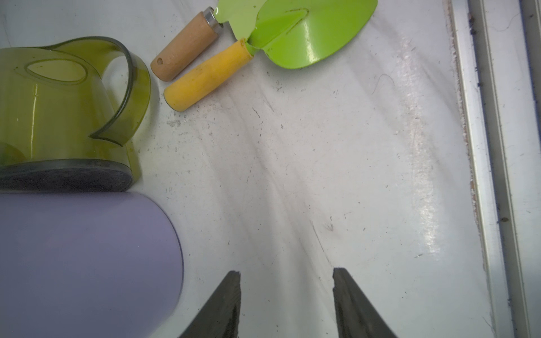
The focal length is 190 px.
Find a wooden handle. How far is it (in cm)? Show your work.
Pixel: (190, 88)
Endpoints: (168, 103), (247, 49)
Apparent size = sqrt((247 - 168)**2 + (103 - 49)**2) = 96 px
Physical size ~ 9.0 cm
Distance = focal length * physical size / apparent size = 190 * 9.0 / 96 = 17.8 cm
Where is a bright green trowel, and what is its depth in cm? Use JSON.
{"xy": [301, 29], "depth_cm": 15.1}
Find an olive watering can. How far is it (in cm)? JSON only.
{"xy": [66, 133], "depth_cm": 16.0}
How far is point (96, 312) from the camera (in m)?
0.132
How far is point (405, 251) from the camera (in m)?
0.155
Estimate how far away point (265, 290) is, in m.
0.186
